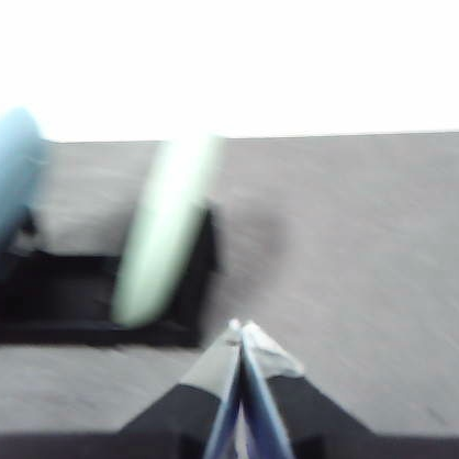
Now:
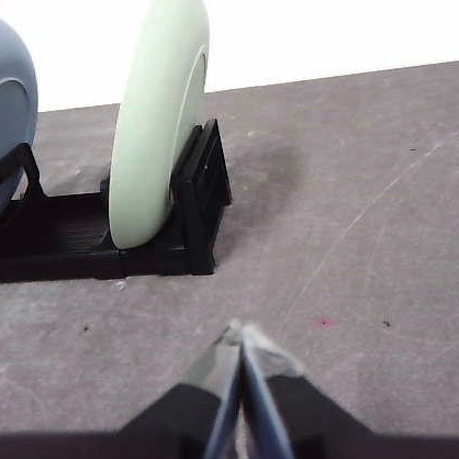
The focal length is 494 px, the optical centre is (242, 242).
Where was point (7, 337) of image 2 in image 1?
[8, 403]
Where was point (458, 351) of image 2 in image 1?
hidden
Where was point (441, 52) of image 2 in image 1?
[415, 118]
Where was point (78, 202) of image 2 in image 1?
[73, 260]
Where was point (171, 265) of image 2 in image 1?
[163, 336]
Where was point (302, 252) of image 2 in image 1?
[283, 327]
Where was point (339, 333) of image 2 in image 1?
hidden
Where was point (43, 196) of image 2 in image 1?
[40, 252]
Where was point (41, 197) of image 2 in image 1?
[38, 253]
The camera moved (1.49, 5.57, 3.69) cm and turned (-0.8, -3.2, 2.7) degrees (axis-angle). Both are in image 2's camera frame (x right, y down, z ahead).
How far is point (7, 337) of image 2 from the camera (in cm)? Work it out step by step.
Match in image 1: (8, 403)
Lens distortion: small
Corrected for the turn = (8, 403) rotated by (0.8, 3.2, -2.7) degrees = (49, 402)
Disparity in y = 402 − 337 = 65 px
Pixels from centre = 402 − 242 = 160 px
Depth = (focal length × move down − pixels from centre × move ahead) ÷ disparity = (494 × 5.57 − 160 × 3.69) ÷ 65 = (2751.58 − 590.4) ÷ 65 = 2161.18 ÷ 65 = 33.2 cm
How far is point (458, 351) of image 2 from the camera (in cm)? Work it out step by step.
Match in image 1: hidden, so can't triangulate
Estimated depth ≈ 27.0 cm
